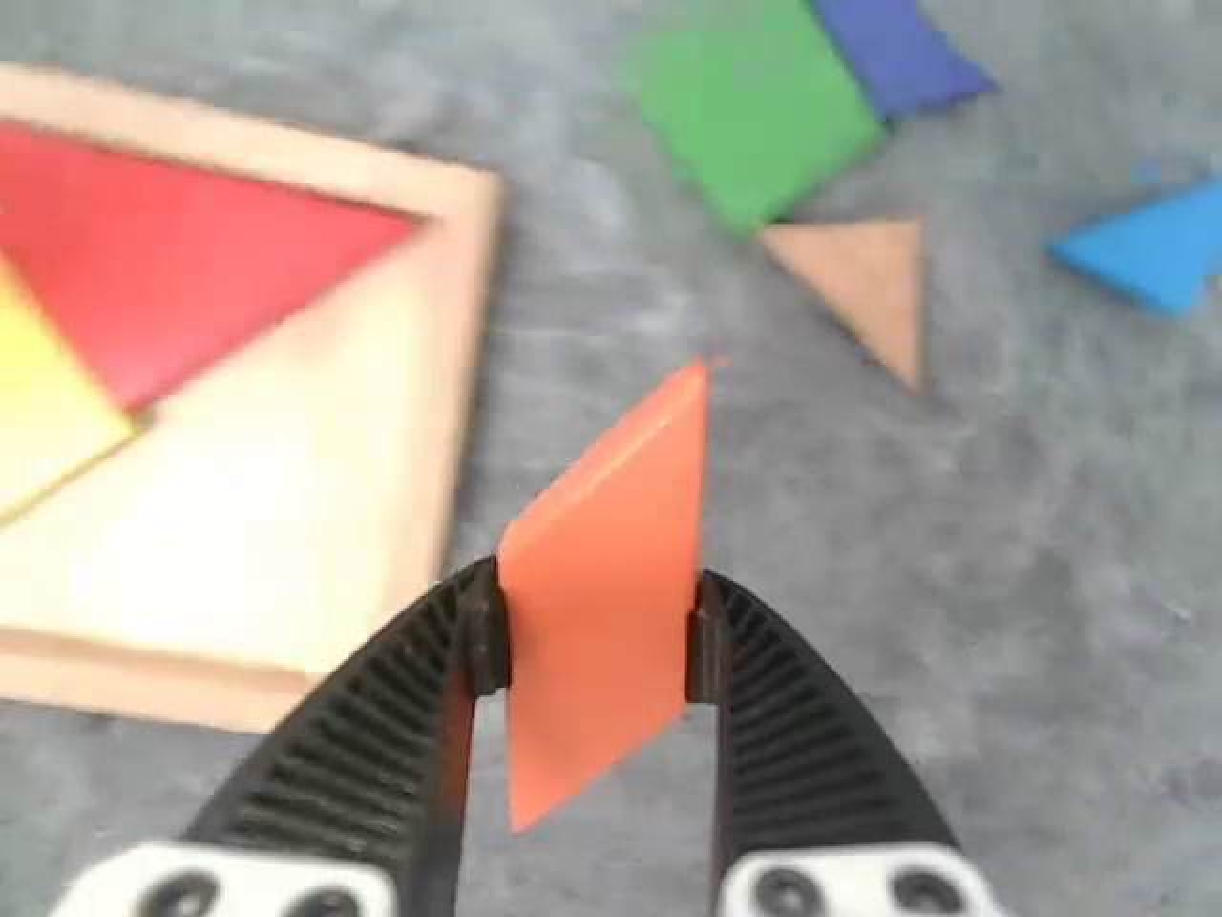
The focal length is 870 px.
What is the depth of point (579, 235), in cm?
18.2
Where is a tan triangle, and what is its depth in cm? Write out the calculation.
Location: (858, 283)
Edges: (835, 313), (922, 224)
Span in the image = sqrt((922 - 835)**2 + (313 - 224)**2) = 124 px
Real span ~ 2.7 cm
Depth = focal length * real span / span in the image = 870 * 2.7 / 124 = 18.9 cm
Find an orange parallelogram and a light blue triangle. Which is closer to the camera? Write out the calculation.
Orange parallelogram: at (600, 553), depth ~ 12.1 cm
Light blue triangle: at (1156, 239), depth ~ 18.9 cm
Compare the depths: 12.1 < 18.9
Answer: orange parallelogram
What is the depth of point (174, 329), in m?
0.170
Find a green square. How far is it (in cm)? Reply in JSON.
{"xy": [755, 96], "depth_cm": 16.7}
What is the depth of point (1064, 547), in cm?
20.3
